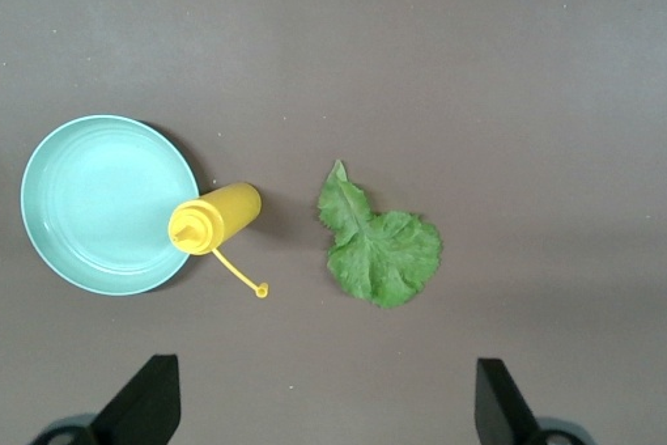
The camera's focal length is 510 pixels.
- What left-right shift would put the TCP in line with the leaf? Reply in plain English.
- Seen from the wrist camera, the leaf is offset from the fingertips by 34 millimeters to the right.
- lateral delta fingertips to the yellow bottle
Reply in plain English.
- Measured left/right from the fingertips, the yellow bottle sits 115 millimeters to the left.
- If we only count the gripper's forward direction, how far is the yellow bottle from the fingertips? Reply in plain English.
- The forward offset of the yellow bottle from the gripper's fingertips along the gripper's axis is 257 millimeters.
